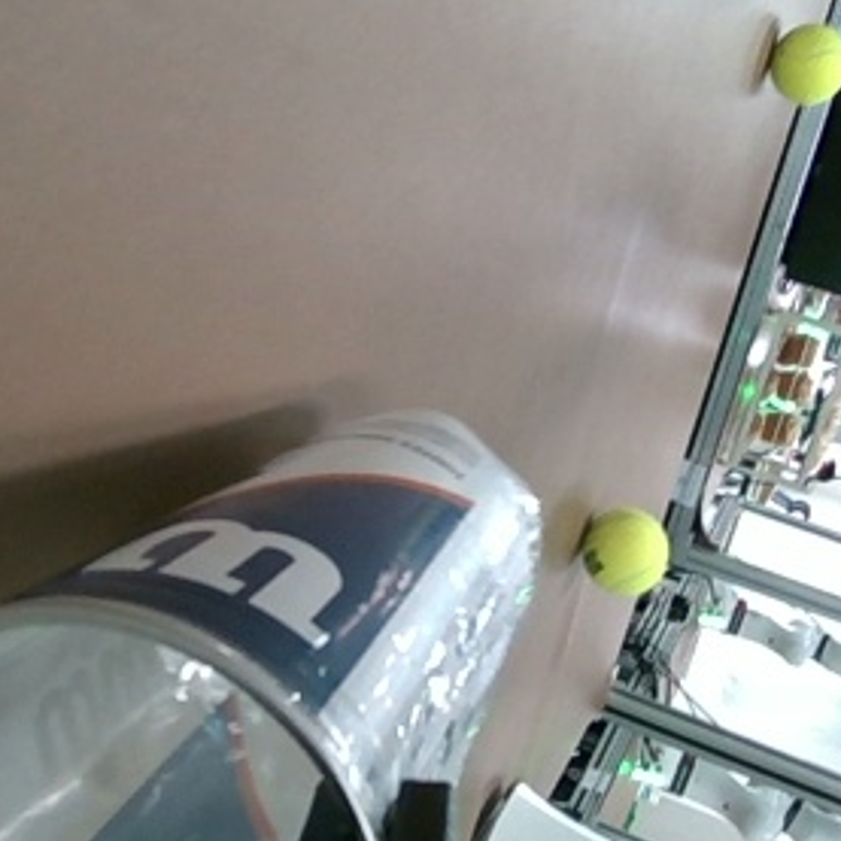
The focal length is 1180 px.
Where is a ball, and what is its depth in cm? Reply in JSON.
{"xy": [623, 541], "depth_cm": 90.4}
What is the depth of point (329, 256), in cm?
30.4
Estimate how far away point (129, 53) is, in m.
0.199
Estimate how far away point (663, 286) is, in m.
0.873
